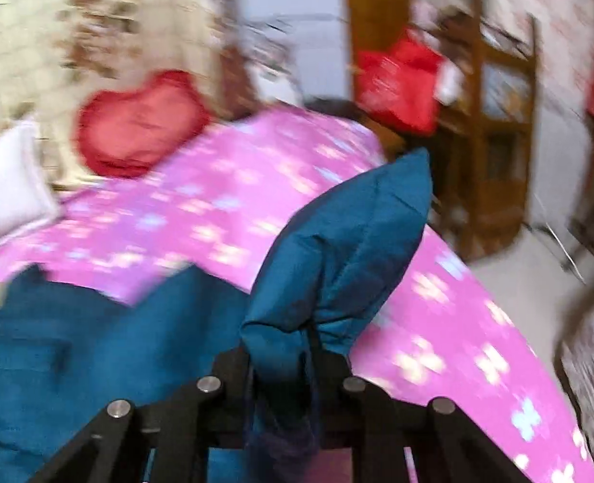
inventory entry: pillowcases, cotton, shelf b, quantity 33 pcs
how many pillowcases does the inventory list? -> it lists 33 pcs.
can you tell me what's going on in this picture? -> a black gripper is holding up part of a dark teal cloth over a bed with a pink flowery cover, with pillows and wooden furniture in the background.
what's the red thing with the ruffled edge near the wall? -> a ruffled pillow
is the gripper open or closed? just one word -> closed
How far is the point at (331, 383) to the red bag near (398, 82) in inches? Digits only. -> 37.6
What distance is the red bag near (398, 82) from the camera at in inches? Digits only. -> 31.3
